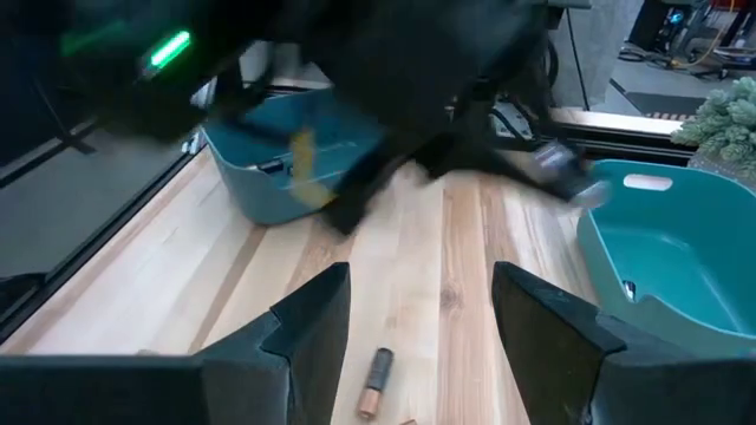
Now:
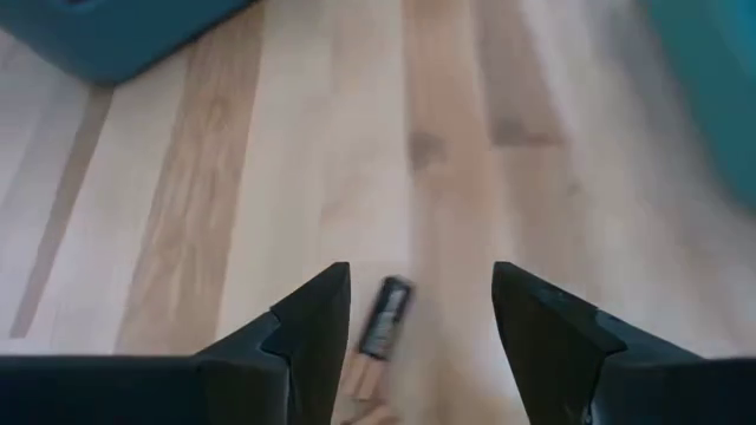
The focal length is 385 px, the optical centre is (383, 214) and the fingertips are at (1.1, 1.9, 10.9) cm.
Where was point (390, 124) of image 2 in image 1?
[431, 281]
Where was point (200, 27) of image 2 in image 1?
[323, 206]
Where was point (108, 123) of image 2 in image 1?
[261, 246]
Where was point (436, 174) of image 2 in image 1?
[456, 314]
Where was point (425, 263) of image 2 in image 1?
[446, 361]
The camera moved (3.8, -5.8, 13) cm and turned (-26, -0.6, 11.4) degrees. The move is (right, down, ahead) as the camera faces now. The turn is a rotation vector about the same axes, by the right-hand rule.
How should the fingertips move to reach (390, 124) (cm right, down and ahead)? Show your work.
In image 1: (431, 281)
Lens distortion: small
Corrected for the turn = (431, 281) rotated by (26, 0.6, -11.4) degrees = (431, 92)
Shift in x = 431 − 390 = 41 px
Pixels from centre = 431 − 383 = 48 px
Depth = (focal length × move right − pixels from centre × move ahead) / shift = (385 × 3.8 − 48 × 13) / 41 = (1463 − 624) / 41 = 839 / 41 = 20.5 cm
Right of the camera = (x − centre x) × depth / focal length = (390 − 383) × 20.5 / 385 = 0.4 cm
Down from the camera = (y − centre y) × depth / focal length = (124 − 214) × 20.5 / 385 = -4.8 cm
Offset = (right, down, depth) − fingertips = (0.4, -4.8, 20.5) − (1.1, 1.9, 10.9) = (-0.7, -6.7, 9.6) cm
Would the fingertips close on that exact spot? no
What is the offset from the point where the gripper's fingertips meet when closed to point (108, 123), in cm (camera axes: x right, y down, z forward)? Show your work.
In image 1: (261, 246)
Lens distortion: small
Corrected for the turn = (261, 246) rotated by (26, 0.6, -11.4) degrees = (250, 91)
Shift in x = 250 − 108 = 142 px
Pixels from centre = 250 − 383 = -133 px
Depth = (focal length × move right − pixels from centre × move ahead) / shift = (385 × 3.8 − (-133) × 13) / 142 = (1463 − (-1729)) / 142 = 3192 / 142 = 22.5 cm
Right of the camera ≈ -16.3 cm
Down from the camera ≈ -5.4 cm
Offset = (right, down, depth) − fingertips = (-16.3, -5.4, 22.5) − (1.1, 1.9, 10.9) = (-17.4, -7.3, 11.6) cm
Would the fingertips close on that exact spot? no
